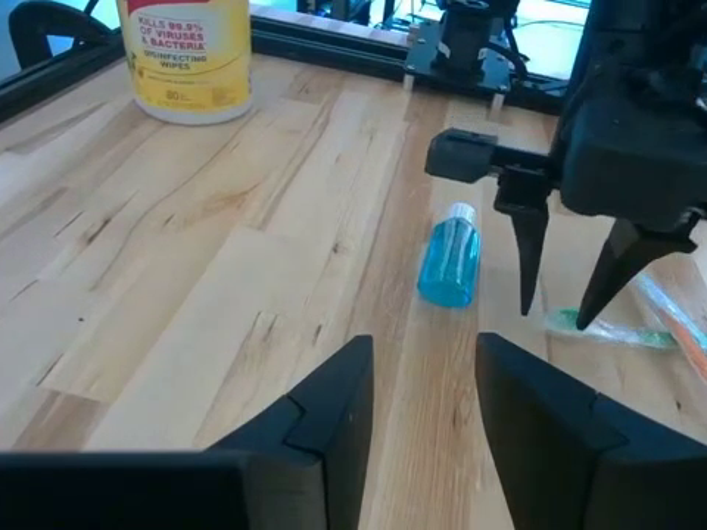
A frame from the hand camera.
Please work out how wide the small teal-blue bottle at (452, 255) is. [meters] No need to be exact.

0.03m

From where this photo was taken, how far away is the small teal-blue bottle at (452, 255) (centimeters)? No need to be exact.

32cm

